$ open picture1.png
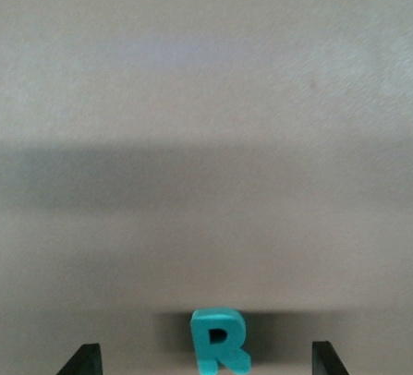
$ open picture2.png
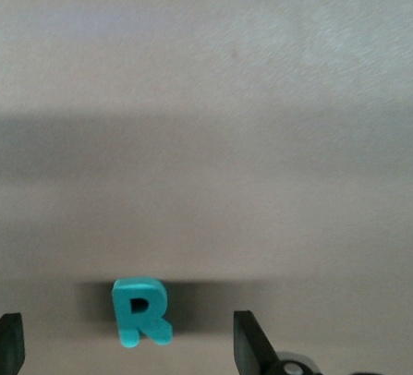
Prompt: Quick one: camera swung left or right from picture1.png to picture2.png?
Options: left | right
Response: right

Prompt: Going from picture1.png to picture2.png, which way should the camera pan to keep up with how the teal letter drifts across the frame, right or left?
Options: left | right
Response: left

